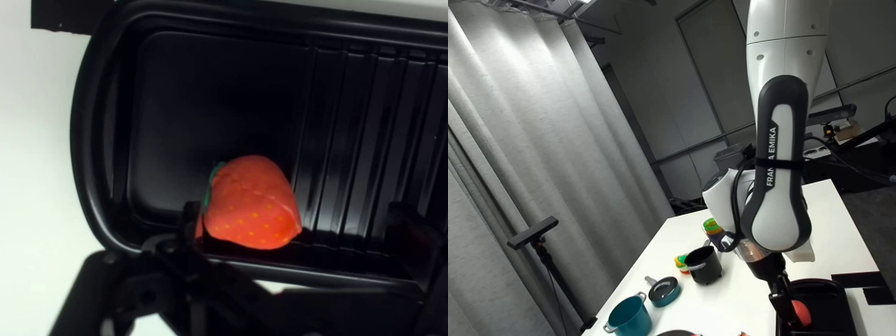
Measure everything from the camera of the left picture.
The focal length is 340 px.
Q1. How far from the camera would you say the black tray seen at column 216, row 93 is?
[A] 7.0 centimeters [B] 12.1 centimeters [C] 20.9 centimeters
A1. [C] 20.9 centimeters

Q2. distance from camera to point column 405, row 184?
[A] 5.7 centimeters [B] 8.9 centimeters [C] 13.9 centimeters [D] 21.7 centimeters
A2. [D] 21.7 centimeters

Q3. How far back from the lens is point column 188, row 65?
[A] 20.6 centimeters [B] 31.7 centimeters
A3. [A] 20.6 centimeters

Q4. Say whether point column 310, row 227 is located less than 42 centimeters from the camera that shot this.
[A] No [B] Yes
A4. [B] Yes

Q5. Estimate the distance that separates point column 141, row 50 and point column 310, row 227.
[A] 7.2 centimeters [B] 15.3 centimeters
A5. [B] 15.3 centimeters

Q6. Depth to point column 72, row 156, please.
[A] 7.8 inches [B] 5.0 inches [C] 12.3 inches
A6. [A] 7.8 inches

